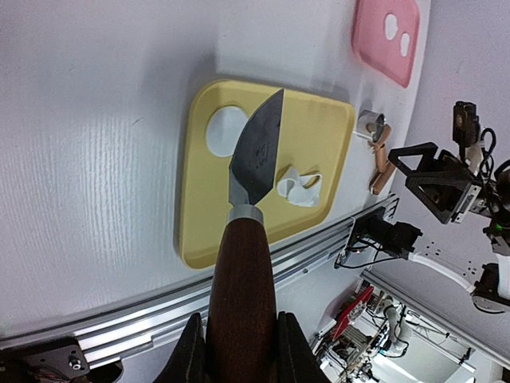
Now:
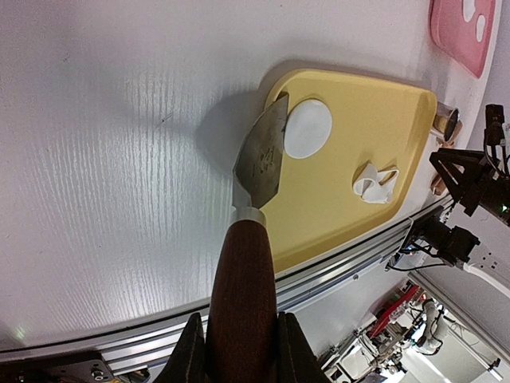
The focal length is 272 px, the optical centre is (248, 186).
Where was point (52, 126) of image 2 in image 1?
[52, 119]
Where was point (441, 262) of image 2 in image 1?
[387, 256]
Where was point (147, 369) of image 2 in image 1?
[121, 361]
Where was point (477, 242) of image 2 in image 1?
[420, 234]
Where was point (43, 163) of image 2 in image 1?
[42, 150]
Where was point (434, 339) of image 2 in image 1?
[399, 341]
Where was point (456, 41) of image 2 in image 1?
[379, 56]
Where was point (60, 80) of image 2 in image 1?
[62, 85]
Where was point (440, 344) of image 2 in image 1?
[406, 345]
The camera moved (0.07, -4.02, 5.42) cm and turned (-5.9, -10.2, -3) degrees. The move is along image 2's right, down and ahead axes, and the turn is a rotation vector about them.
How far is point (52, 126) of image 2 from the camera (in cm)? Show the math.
Match in image 1: (52, 119)
Lens distortion: too large to triangulate
Depth ≈ 12.9 cm
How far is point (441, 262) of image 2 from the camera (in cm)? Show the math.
Match in image 1: (387, 256)
Lens distortion: too large to triangulate
Depth ≈ 66.3 cm
